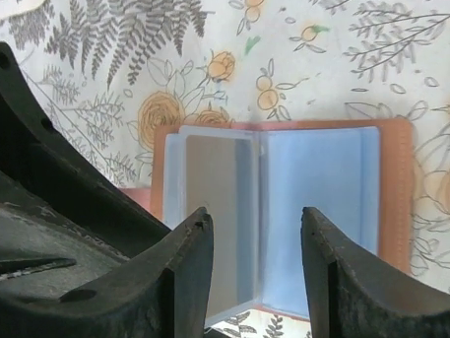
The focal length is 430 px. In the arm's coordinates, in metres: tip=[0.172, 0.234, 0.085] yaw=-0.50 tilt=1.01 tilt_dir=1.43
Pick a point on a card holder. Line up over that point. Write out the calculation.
Card holder: at (395, 190)
Spot straight below the gripper: (336, 206)
Offset right in the image ≈ 0.031 m
Offset up in the image ≈ 0.009 m
Image right, in the arm's axes = (cos(yaw), sin(yaw)) = (cos(-0.50), sin(-0.50)) = (0.878, -0.479)
Image up, in the arm's axes = (-sin(yaw), cos(yaw)) = (0.479, 0.878)
Move = offset right × image right + offset up × image up = 0.031 × (0.878, -0.479) + 0.009 × (0.479, 0.878) = (0.032, -0.007) m
Target = tip + move = (0.172, 0.234) + (0.032, -0.007) = (0.204, 0.227) m
Length of the move = √(0.032² + (-0.007)²) = 0.033 m
Lined up before moving (within 0.02 m)? 0.033 ≥ 0.02, so no
